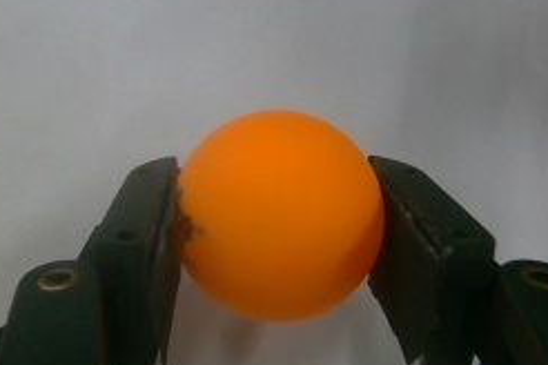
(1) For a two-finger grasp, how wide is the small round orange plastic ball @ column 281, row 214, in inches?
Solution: Approximately 1.3 inches.
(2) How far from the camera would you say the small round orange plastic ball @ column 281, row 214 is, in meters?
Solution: Approximately 0.068 meters.
